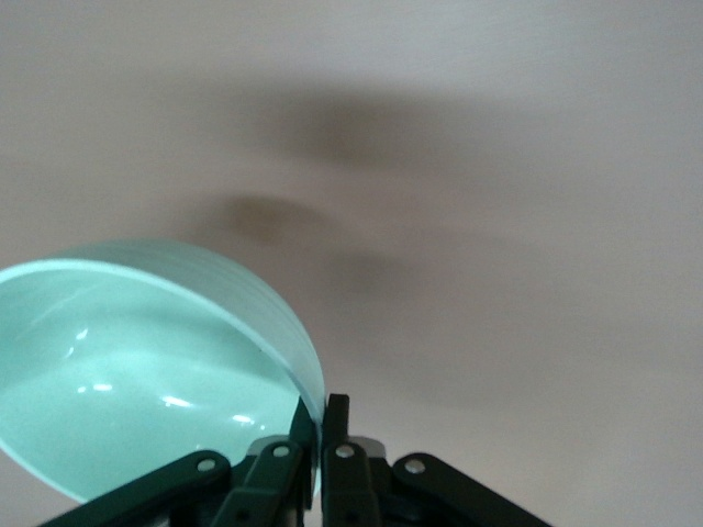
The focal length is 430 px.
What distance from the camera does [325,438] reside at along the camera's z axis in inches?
5.02

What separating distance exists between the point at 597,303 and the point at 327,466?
22.4 cm

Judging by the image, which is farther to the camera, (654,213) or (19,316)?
(654,213)

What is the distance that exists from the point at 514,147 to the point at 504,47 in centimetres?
5.0

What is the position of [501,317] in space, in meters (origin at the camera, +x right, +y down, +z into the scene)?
(0.096, 0.034, 0.276)

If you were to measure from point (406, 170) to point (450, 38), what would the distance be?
0.069 meters

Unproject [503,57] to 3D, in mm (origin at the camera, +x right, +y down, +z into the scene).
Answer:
(75, -104, 212)

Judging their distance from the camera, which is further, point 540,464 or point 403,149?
point 540,464

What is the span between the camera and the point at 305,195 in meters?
0.253

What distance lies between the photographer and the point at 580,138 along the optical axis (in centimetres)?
22.5

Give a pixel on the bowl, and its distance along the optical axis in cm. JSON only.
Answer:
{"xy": [154, 368], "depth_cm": 18.5}

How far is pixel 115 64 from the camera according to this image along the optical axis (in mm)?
231

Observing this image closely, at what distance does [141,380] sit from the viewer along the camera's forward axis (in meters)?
0.184

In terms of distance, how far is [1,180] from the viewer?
0.268 metres

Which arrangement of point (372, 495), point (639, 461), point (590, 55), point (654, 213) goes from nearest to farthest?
point (372, 495)
point (590, 55)
point (654, 213)
point (639, 461)

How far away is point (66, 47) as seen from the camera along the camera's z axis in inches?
9.05

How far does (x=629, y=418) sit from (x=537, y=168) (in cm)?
20.2

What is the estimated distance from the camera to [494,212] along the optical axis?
0.247m
